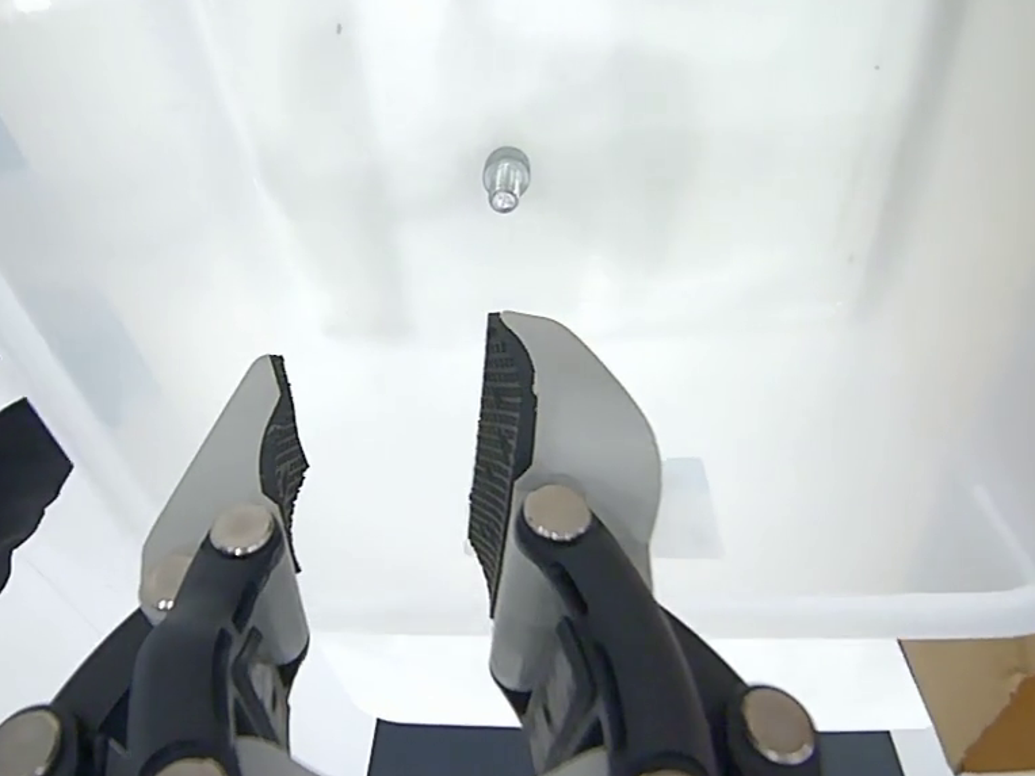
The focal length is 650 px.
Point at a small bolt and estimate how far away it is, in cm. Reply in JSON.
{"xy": [504, 179], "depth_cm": 17.0}
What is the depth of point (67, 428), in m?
0.12
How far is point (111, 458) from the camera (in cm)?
13.0
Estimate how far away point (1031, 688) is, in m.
0.25
